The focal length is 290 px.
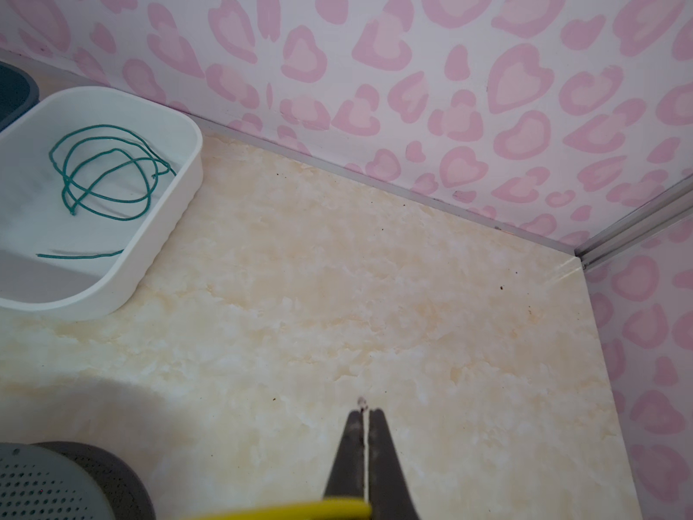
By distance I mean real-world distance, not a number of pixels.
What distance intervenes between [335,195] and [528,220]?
349 millimetres

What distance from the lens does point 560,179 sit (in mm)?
426

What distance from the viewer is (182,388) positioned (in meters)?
0.29

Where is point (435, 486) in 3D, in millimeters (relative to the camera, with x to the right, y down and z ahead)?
(93, 219, 294)

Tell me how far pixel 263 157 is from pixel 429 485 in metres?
0.45

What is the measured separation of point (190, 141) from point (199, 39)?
0.433 feet

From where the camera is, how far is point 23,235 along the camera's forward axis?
1.070 ft

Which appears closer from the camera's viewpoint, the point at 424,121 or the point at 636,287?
the point at 424,121

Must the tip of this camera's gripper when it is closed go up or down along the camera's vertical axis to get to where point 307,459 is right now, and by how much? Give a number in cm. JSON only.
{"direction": "down", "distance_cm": 13.1}

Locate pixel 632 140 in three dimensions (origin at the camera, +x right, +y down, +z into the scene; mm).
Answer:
(377, -147, 360)

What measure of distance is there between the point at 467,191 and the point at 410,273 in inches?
7.42

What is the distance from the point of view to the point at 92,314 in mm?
286

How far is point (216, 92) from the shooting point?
17.38 inches

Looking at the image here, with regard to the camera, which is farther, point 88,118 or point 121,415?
point 88,118

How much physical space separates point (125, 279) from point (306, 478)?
9.71 inches

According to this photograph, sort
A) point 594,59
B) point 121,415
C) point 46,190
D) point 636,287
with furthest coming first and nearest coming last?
1. point 636,287
2. point 46,190
3. point 594,59
4. point 121,415

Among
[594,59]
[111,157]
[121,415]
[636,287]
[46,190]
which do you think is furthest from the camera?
[636,287]

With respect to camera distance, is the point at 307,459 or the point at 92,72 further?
the point at 92,72

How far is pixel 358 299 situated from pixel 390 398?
11.5 centimetres

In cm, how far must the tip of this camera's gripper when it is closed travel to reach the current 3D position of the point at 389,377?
25.7

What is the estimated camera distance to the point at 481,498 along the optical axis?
0.974 ft

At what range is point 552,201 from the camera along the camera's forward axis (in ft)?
1.51

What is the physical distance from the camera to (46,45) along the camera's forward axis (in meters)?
0.44

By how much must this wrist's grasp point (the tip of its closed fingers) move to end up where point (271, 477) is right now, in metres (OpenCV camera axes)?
(-0.073, 0.137, 0.179)

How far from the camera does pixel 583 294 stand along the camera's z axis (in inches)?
17.97

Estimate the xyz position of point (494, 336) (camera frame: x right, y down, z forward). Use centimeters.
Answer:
(20.5, 9.9, 38.7)

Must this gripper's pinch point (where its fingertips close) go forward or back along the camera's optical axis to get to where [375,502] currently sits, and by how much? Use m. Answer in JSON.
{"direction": "back", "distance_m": 0.035}
